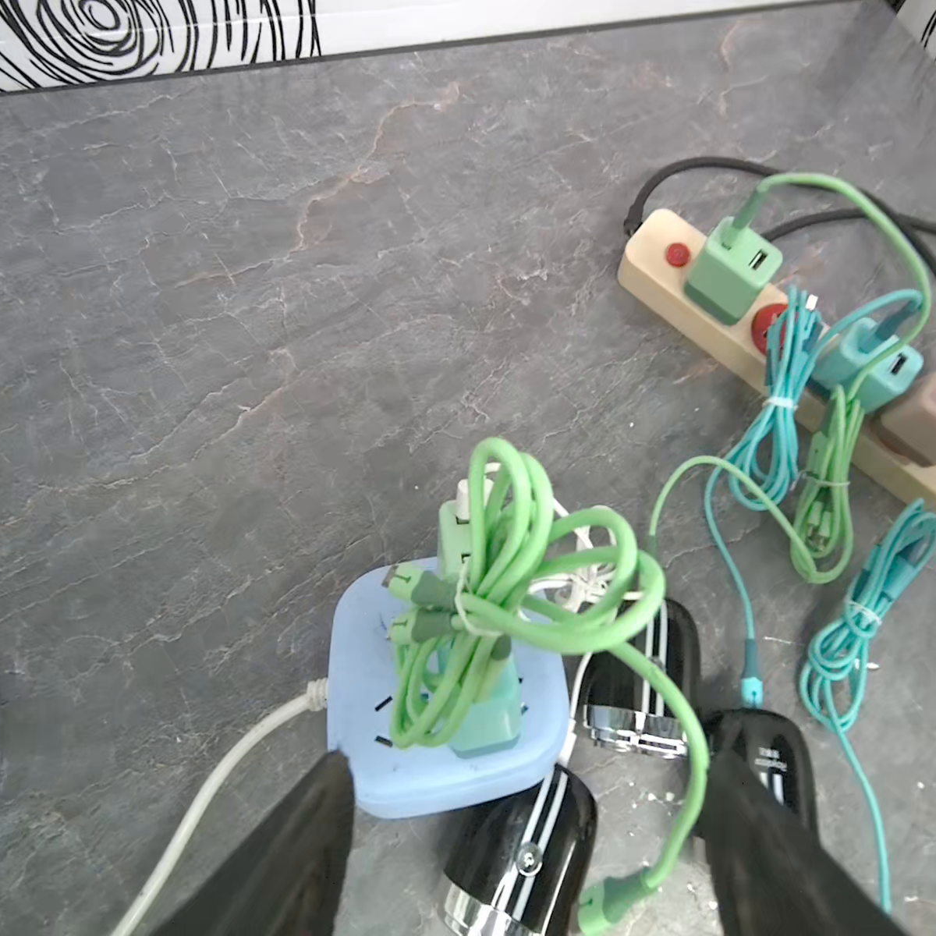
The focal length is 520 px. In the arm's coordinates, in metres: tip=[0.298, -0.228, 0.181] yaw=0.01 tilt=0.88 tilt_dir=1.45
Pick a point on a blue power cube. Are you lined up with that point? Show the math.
Blue power cube: pixel (444, 778)
Where the gripper would land if lowered vertically: (487, 741)
Error right in the image ≈ -0.014 m
Error up in the image ≈ -0.012 m
Image right, in the arm's axes = (cos(yaw), sin(yaw)) = (cos(0.01), sin(0.01)) = (1.000, 0.010)
Image up, in the arm's axes = (-sin(yaw), cos(yaw)) = (-0.010, 1.000)
Move = error right * image right + error up * image up = -0.014 * (1.000, 0.010) + (-0.012) * (-0.010, 1.000) = (-0.014, -0.012) m
Target = tip + move = (0.298, -0.228) + (-0.014, -0.012) = (0.284, -0.240) m
Length of the move = sqrt((-0.014)^2 + (-0.012)^2) = 0.018 m
Lined up (within 0.02 m)? 0.018 < 0.02, so yes
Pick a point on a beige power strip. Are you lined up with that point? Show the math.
Beige power strip: pixel (647, 267)
Where the gripper would land if lowered vertically: (487, 741)
Error right in the image ≈ 0.101 m
Error up in the image ≈ 0.258 m
Image right, in the arm's axes = (cos(yaw), sin(yaw)) = (cos(0.01), sin(0.01)) = (1.000, 0.010)
Image up, in the arm's axes = (-sin(yaw), cos(yaw)) = (-0.010, 1.000)
Move = error right * image right + error up * image up = 0.101 * (1.000, 0.010) + 0.258 * (-0.010, 1.000) = (0.098, 0.259) m
Target = tip + move = (0.298, -0.228) + (0.098, 0.259) = (0.396, 0.031) m
Length of the move = sqrt(0.098^2 + 0.259^2) = 0.277 m
Lined up (within 0.02 m)? 0.277 >= 0.02, so no
